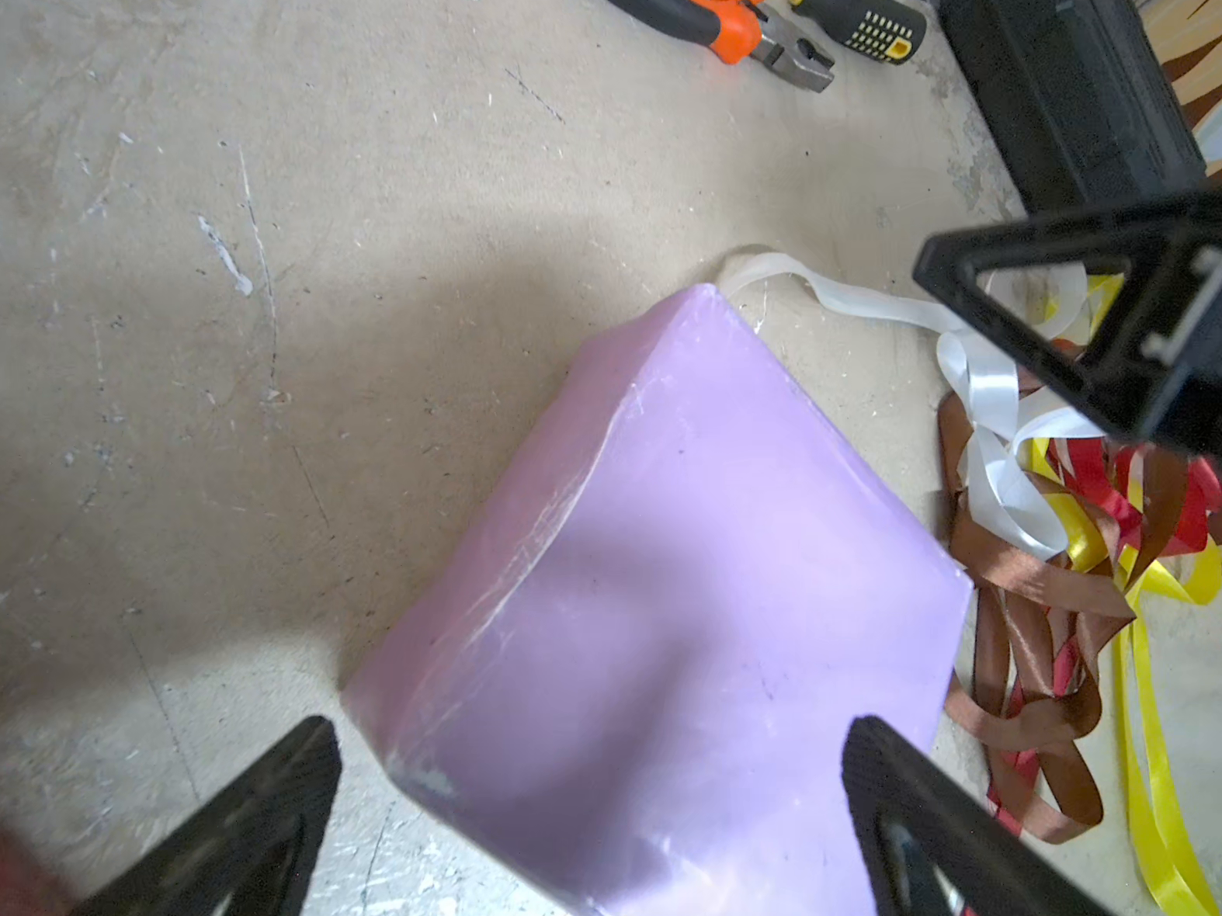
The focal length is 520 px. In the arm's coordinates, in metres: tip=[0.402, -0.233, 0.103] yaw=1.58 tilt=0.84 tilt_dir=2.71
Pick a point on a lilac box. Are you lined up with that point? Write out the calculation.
Lilac box: pixel (662, 598)
Where the gripper would land if it went straight down: (572, 735)
Gap right in the picture ≈ 0.020 m
Gap up in the picture ≈ 0.025 m
Picture right, in the arm's axes = (cos(yaw), sin(yaw)) = (cos(1.58), sin(1.58)) = (-0.009, 1.000)
Picture up, in the arm's axes = (-sin(yaw), cos(yaw)) = (-1.000, -0.009)
Move = gap right * picture right + gap up * picture up = 0.020 * (-0.009, 1.000) + 0.025 * (-1.000, -0.009) = (-0.025, 0.020) m
Goal = tip + move = (0.402, -0.233) + (-0.025, 0.020) = (0.377, -0.213) m
Length of the move = sqrt((-0.025)^2 + 0.020^2) = 0.032 m
Lined up (within 0.02 m)? 0.032 >= 0.02, so no
